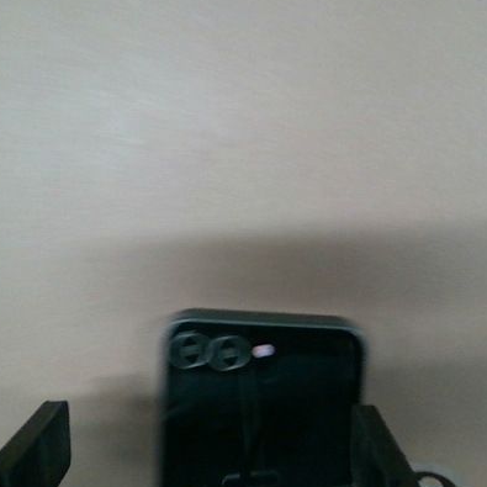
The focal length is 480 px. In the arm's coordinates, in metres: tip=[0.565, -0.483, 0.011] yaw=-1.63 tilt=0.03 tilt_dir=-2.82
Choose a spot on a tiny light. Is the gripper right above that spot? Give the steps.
Tiny light: at (264, 351)
Going straight down, the gripper lands at: (211, 414)
Error right in the picture ≈ 0.018 m
Error up in the picture ≈ 0.021 m
Picture right, in the arm's axes = (cos(yaw), sin(yaw)) = (cos(-1.63), sin(-1.63)) = (-0.059, -0.998)
Picture up, in the arm's axes = (-sin(yaw), cos(yaw)) = (0.998, -0.059)
Move = error right × picture right + error up × picture up = 0.018 × (-0.059, -0.998) + 0.021 × (0.998, -0.059) = (0.020, -0.019) m
New position = tip + move = (0.565, -0.483) + (0.020, -0.019) = (0.585, -0.502) m
Distance to move = √(0.020² + (-0.019)²) = 0.028 m
Lined up (within 0.02 m)? 0.028 ≥ 0.02, so no
